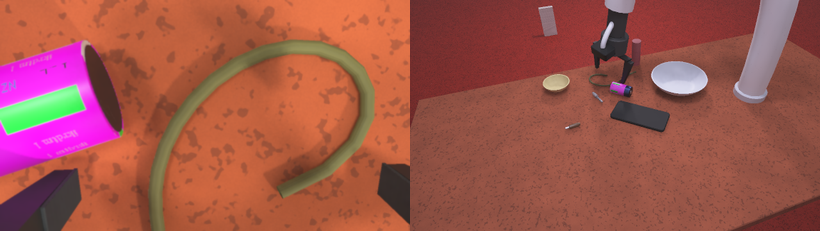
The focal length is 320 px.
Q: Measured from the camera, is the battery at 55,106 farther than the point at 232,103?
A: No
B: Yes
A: A
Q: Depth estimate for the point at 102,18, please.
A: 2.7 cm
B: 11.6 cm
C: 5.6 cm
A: B
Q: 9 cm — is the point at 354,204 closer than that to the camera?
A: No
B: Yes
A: A
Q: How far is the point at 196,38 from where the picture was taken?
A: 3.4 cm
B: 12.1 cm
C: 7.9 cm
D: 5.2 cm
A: B
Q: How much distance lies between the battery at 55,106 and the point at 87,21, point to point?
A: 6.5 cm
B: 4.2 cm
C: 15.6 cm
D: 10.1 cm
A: B
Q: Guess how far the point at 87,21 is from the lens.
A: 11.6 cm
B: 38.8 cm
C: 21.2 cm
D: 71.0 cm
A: A
